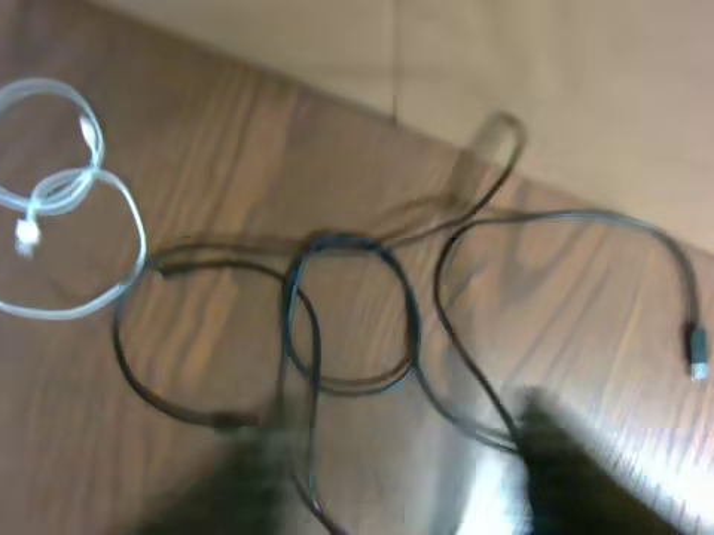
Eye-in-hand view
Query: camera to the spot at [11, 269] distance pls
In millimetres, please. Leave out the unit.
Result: 428
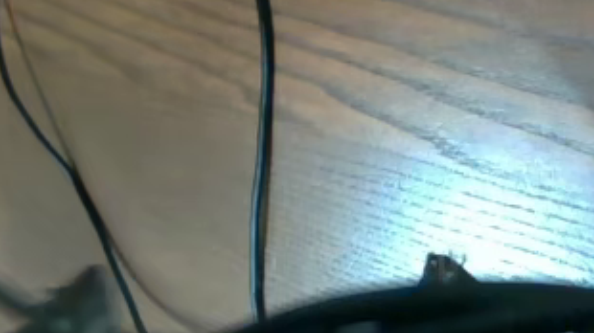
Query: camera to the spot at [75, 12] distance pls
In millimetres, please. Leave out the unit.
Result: 336
